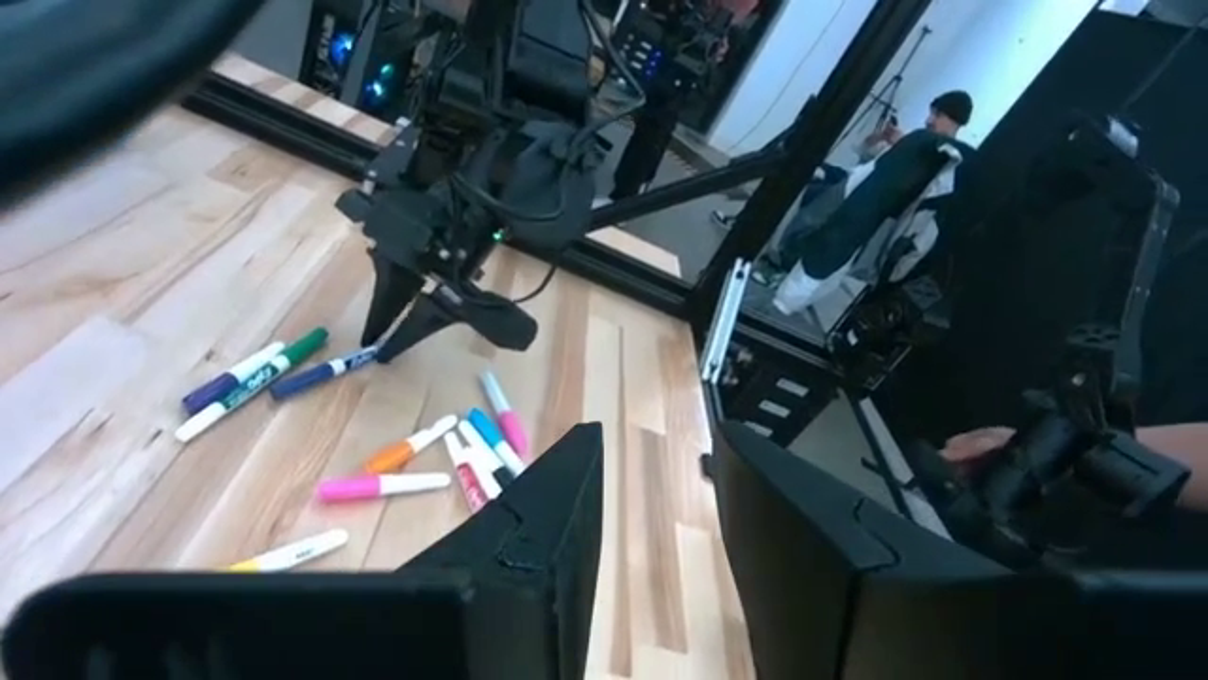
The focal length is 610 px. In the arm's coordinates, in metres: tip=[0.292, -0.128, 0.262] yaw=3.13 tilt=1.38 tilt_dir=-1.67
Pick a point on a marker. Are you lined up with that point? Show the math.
Marker: at (304, 348)
Spot straight below the gripper: below the picture
Error right in the picture ≈ -0.148 m
Error up in the picture ≈ 0.299 m
Picture right, in the arm's axes = (cos(yaw), sin(yaw)) = (cos(3.13), sin(3.13)) = (-1.000, 0.012)
Picture up, in the arm's axes = (-sin(yaw), cos(yaw)) = (-0.012, -1.000)
Move = error right * picture right + error up * picture up = -0.148 * (-1.000, 0.012) + 0.299 * (-0.012, -1.000) = (0.144, -0.301) m
Goal = tip + move = (0.292, -0.128) + (0.144, -0.301) = (0.436, -0.429) m
Distance to move = sqrt(0.144^2 + (-0.301)^2) = 0.334 m
Lined up (within 0.02 m)? 0.334 >= 0.02, so no
